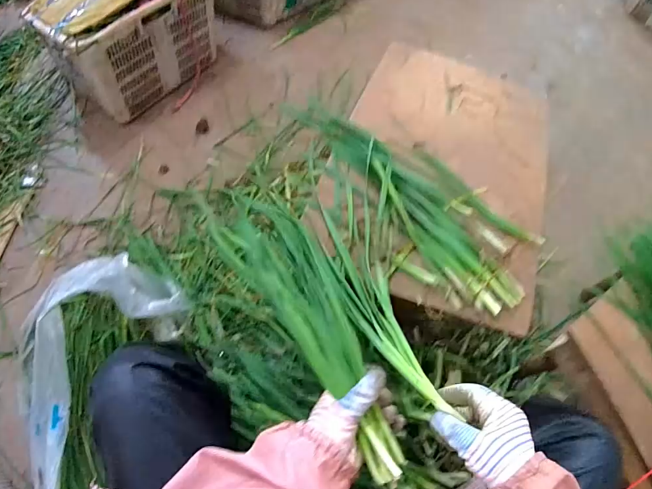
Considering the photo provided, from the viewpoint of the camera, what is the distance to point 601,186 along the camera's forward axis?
1084mm

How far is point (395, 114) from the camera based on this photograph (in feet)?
2.169

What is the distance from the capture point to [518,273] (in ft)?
1.713

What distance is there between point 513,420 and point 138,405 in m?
0.362

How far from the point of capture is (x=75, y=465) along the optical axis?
58.6cm

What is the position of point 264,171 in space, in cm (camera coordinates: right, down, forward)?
(-16.0, -18.9, 102.4)

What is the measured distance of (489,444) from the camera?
0.974 feet

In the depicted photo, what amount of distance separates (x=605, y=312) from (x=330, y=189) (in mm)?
430

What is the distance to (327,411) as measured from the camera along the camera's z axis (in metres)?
0.356

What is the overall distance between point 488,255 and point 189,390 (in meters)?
0.413

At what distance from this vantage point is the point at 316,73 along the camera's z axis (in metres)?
1.204

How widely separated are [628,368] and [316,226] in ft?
1.568

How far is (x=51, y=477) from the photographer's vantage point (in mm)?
477

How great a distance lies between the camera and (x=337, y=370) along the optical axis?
0.395 meters

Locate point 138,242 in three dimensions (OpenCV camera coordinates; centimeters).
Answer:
(-45.7, -1.8, 91.2)

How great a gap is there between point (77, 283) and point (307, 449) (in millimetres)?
488

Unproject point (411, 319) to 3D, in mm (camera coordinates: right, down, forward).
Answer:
(126, 109, 579)
